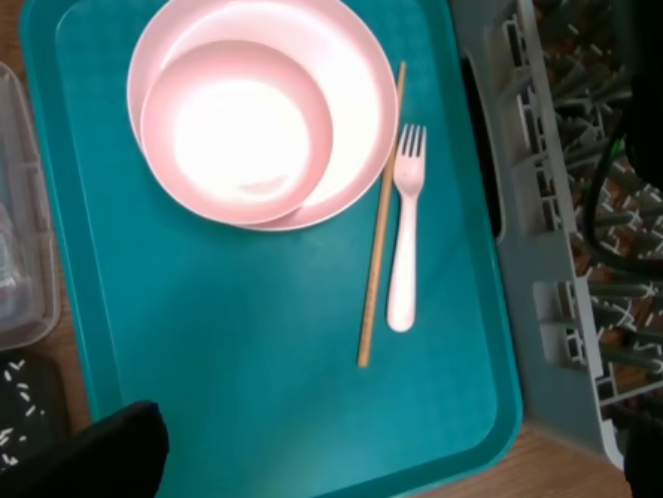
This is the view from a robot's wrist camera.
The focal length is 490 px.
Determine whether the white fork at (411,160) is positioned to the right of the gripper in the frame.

Yes

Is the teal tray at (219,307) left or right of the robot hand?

Left!

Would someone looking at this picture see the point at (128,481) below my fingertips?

Yes.

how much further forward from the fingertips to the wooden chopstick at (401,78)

13.4 in from the fingertips.

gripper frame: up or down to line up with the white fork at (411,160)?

The gripper should go down.

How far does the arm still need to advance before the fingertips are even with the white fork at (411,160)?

That'd be 11.9 in.

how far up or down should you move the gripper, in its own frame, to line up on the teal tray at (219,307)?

It's 4.5 in down.

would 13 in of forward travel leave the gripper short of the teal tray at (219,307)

No

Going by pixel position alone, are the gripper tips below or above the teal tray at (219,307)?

The gripper tips appear below the teal tray at (219,307) in the image.

